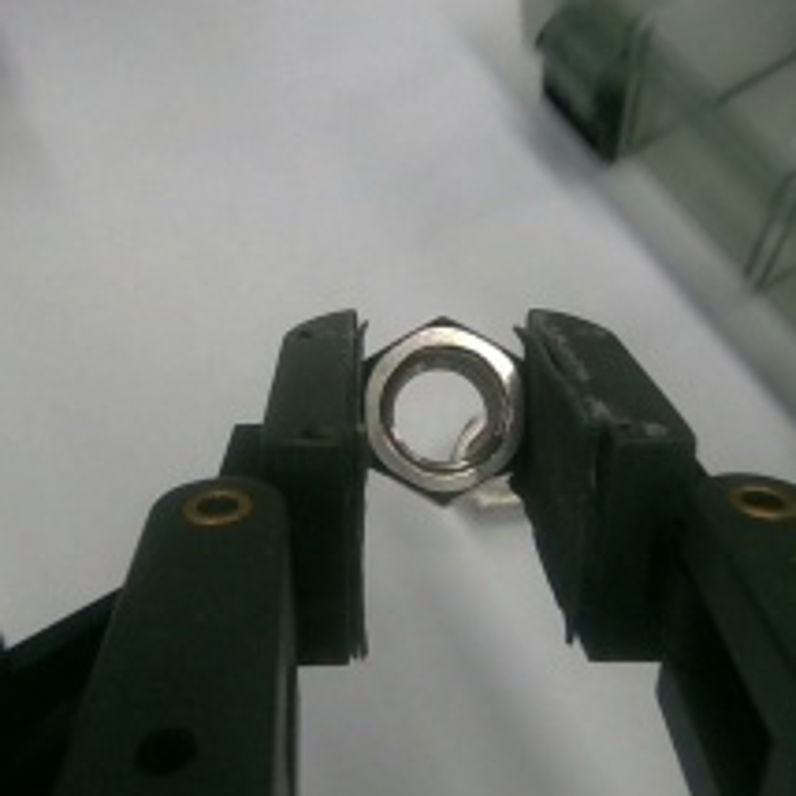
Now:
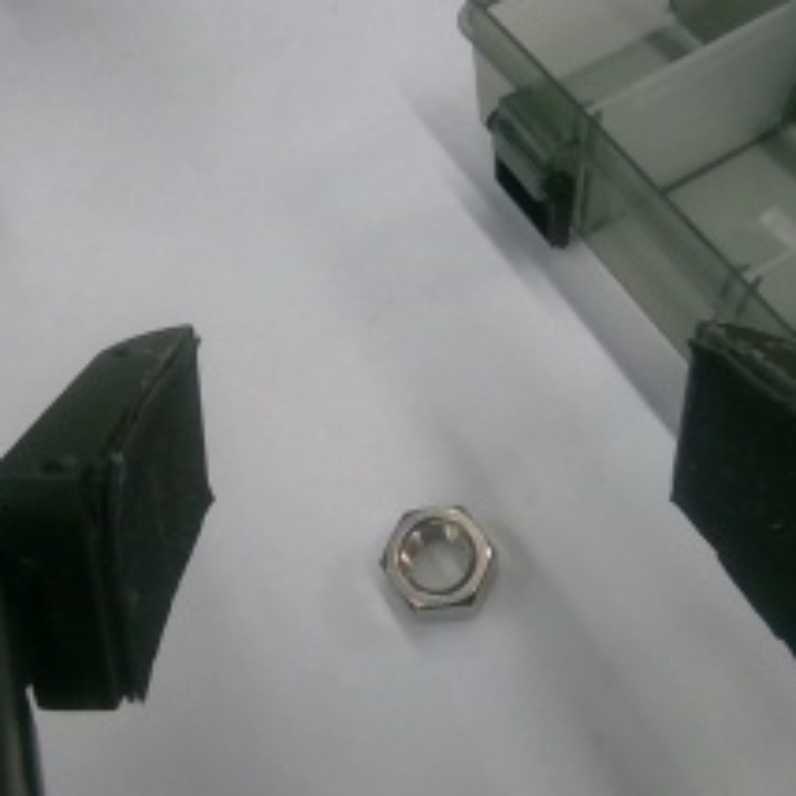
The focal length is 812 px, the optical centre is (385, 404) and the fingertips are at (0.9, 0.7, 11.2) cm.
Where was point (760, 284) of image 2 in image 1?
out of view
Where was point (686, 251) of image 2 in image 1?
[735, 160]
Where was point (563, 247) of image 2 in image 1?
[613, 161]
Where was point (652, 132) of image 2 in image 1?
[704, 41]
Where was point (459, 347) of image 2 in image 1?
[511, 265]
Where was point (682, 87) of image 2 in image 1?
out of view
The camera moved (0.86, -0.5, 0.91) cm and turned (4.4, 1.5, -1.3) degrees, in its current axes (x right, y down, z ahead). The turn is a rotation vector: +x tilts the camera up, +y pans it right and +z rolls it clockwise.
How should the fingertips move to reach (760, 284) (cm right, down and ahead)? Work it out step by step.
Same point in image 1: out of view, so can't triangulate
Depth ≈ 14.6 cm
Right of the camera = (x − centre x) × depth / focal length = (760 − 385) × 14.6 / 812 = 6.7 cm
Down from the camera = (y − centre y) × depth / focal length = (284 − 404) × 14.6 / 812 = -2.2 cm
Offset = (right, down, depth) − fingertips = (6.7, -2.2, 14.6) − (0.9, 0.7, 11.2) = (5.8, -2.9, 3.4) cm
Would the fingertips close on that exact spot? no
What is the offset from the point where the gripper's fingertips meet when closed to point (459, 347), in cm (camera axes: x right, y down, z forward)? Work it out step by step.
Same point in image 1: (511, 265)
Lens distortion: small
Without the rotation = (511, 265) rotated by (-4.4, -1.5, 1.3) degrees = (491, 331)
Parallax in x = 491 − 459 = 32 px
Pixels from centre = 491 − 385 = 106 px
Depth = (focal length × move right − pixels from centre × move ahead) / parallax = (812 × 0.86 − 106 × 0.91) / 32 = (698.32 − 96.46) / 32 = 601.86 / 32 = 18.8 cm
Right of the camera = (x − centre x) × depth / focal length = (459 − 385) × 18.8 / 812 = 1.7 cm
Down from the camera = (y − centre y) × depth / focal length = (347 − 404) × 18.8 / 812 = -1.3 cm
Offset = (right, down, depth) − fingertips = (1.7, -1.3, 18.8) − (0.9, 0.7, 11.2) = (0.8, -2.0, 7.6) cm
Would the fingertips close on that exact spot? no
